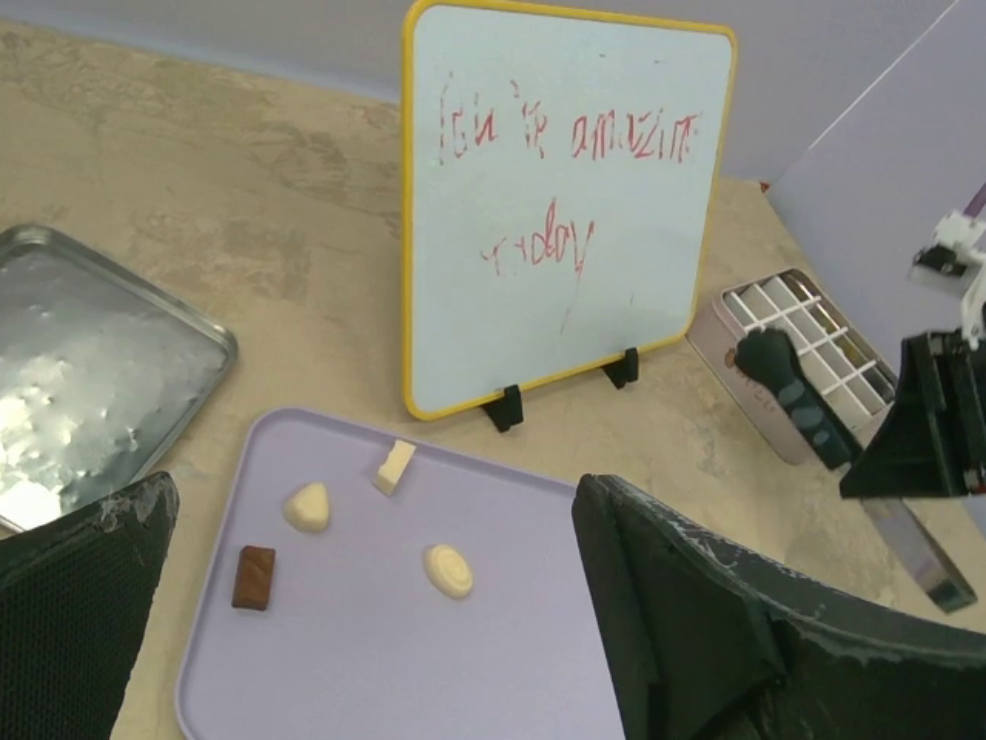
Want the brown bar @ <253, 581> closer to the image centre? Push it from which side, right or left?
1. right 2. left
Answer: 2. left
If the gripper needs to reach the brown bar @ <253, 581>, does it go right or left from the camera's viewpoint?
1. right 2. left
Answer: 2. left
